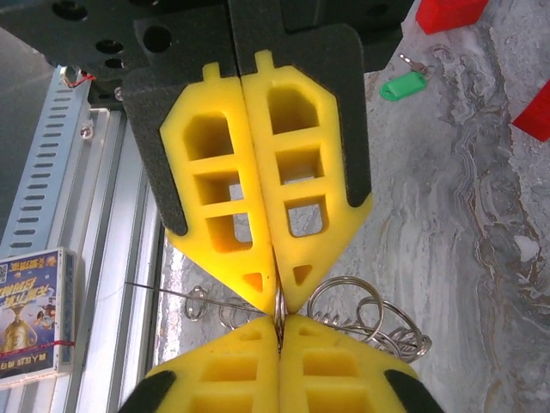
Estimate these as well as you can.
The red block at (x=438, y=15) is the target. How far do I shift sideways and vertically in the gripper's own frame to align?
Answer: 0.167m right, then 0.104m up
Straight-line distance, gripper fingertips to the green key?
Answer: ~0.312m
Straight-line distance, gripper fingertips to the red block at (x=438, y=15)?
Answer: ~0.377m
